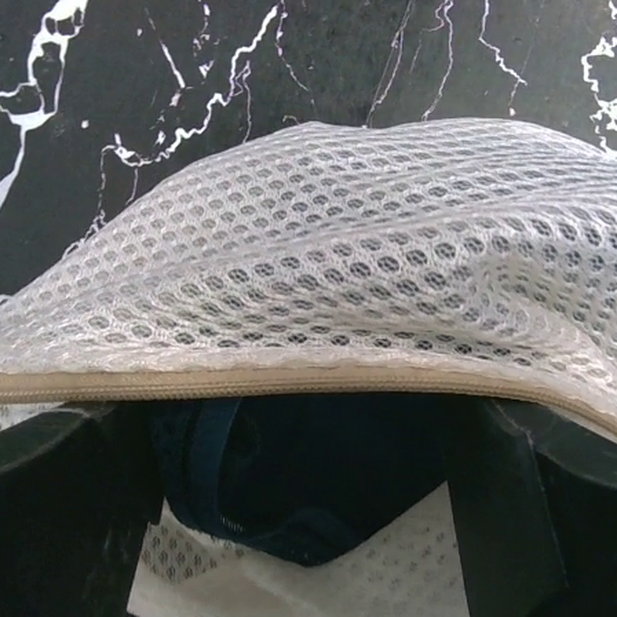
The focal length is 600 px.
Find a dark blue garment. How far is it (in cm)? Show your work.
Location: (295, 471)
Opposite edges: (164, 486), (442, 474)
Apparent size = √((442 - 164)² + (486 - 474)²) = 278 px
Real size ≈ 6.1 cm
Distance = focal length × real size / apparent size = 600 × 6.1 / 278 = 13.2 cm
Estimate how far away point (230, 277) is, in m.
0.11
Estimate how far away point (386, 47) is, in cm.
19.6
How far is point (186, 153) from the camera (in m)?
0.21
